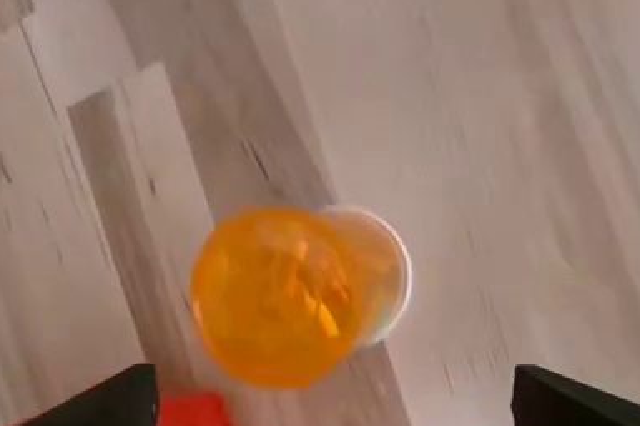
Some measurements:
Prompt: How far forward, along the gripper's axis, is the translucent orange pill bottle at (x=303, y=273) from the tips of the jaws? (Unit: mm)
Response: 9

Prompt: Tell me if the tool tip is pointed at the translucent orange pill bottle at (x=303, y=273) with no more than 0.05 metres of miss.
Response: yes

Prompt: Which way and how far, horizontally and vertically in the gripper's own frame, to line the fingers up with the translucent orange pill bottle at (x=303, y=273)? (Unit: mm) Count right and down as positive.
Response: [-8, -20]

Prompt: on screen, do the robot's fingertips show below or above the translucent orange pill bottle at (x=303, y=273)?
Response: below

